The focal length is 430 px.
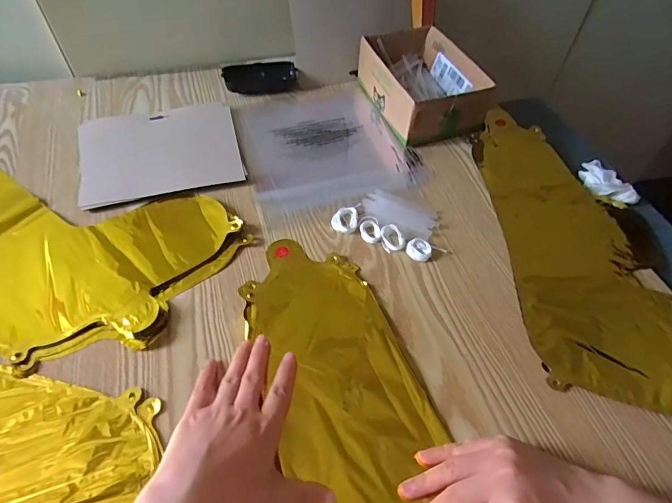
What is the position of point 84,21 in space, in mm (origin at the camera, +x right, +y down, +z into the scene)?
(-385, -352, 656)

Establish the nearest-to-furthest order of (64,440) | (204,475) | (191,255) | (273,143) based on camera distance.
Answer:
(204,475), (64,440), (191,255), (273,143)

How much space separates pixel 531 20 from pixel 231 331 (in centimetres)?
97.7

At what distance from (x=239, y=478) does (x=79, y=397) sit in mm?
173

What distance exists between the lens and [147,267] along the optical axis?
17.71 inches

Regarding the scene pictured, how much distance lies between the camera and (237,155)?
573 mm

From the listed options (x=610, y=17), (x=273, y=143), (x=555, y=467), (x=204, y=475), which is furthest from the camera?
(x=610, y=17)

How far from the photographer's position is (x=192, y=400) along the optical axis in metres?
0.352

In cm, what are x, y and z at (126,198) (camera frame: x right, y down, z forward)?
(-25.7, -6.5, 52.5)

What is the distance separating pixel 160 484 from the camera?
0.895ft

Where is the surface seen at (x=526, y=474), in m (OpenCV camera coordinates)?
(0.131, 0.154, 0.296)

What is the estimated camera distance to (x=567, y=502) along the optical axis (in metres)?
0.290

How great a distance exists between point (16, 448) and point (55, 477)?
0.044m

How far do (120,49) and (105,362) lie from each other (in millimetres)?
539

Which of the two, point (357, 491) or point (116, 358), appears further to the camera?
point (116, 358)

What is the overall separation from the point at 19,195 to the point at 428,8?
65.2cm

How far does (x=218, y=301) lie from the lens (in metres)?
0.434

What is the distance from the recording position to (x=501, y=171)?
567mm

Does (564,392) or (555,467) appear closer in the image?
(555,467)

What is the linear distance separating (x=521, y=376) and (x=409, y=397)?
0.108m

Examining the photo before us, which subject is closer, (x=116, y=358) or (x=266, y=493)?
(x=266, y=493)

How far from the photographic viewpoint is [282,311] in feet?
1.415

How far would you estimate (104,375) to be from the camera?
0.385 metres
